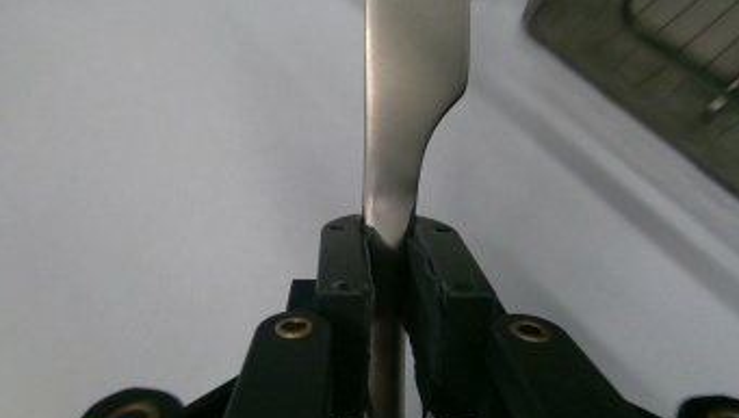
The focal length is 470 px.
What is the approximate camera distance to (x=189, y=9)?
0.682 feet

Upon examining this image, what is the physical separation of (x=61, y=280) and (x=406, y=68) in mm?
153

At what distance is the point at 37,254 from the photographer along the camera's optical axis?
170 millimetres

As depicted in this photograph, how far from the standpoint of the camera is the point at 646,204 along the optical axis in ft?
0.53

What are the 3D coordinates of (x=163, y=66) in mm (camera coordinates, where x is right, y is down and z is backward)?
(-89, -61, -197)

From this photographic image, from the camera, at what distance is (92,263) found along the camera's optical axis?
0.547 ft

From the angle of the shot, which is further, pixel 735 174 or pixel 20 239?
pixel 20 239

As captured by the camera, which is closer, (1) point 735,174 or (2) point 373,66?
(2) point 373,66

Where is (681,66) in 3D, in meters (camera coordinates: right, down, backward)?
(0.089, -0.041, -0.142)

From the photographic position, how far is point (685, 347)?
5.67 inches

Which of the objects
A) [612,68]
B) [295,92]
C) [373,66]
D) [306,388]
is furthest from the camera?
[295,92]

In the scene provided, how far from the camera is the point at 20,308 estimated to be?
0.16 m

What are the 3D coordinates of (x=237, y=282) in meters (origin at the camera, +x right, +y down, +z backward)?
(-0.046, 0.025, -0.160)

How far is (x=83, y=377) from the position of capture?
0.496 feet

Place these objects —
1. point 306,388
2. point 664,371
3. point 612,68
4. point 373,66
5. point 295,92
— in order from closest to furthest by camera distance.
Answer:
point 306,388, point 373,66, point 664,371, point 612,68, point 295,92

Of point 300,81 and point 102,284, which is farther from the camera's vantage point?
point 300,81

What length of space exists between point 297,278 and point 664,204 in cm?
12.3

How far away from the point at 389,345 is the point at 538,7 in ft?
0.45

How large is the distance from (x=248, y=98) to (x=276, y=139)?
2.4cm

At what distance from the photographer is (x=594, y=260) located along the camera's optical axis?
0.15m

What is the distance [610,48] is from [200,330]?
0.536 ft

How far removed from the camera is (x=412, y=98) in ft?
0.28

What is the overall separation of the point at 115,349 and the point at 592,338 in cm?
15.4
